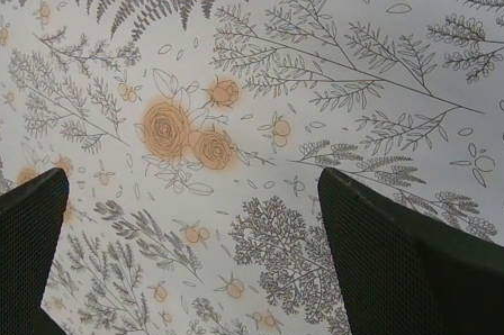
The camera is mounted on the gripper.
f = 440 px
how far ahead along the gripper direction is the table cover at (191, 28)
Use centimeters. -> 15.6
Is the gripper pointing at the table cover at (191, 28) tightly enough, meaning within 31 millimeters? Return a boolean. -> false
